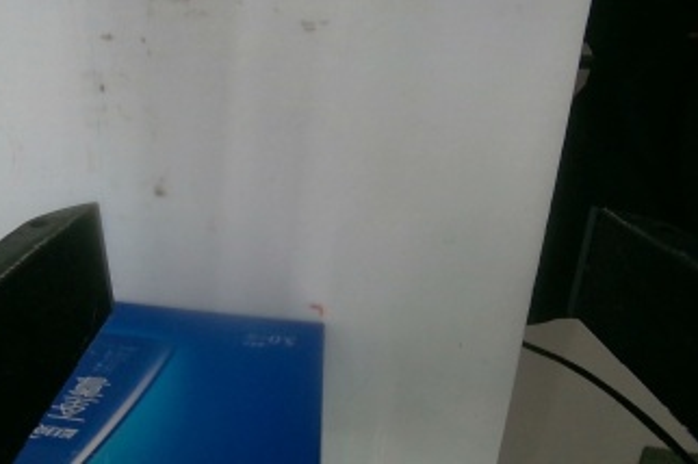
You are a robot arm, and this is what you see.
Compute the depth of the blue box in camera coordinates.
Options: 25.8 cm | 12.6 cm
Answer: 25.8 cm
